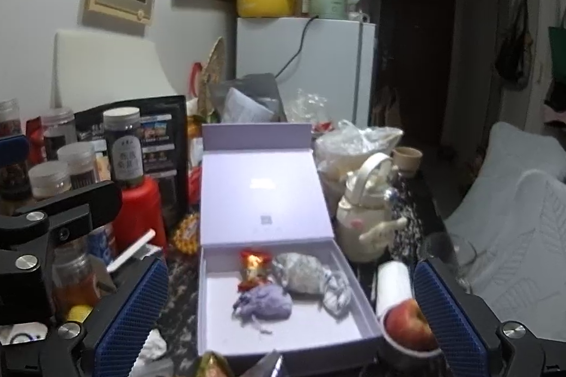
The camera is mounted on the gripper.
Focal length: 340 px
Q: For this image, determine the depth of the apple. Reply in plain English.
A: It's about 13.8 inches away.
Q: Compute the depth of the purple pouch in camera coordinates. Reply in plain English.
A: It's 17.6 inches away.
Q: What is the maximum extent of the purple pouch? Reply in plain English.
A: Approximately 3.3 inches.
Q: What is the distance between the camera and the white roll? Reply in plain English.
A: About 19.6 inches.
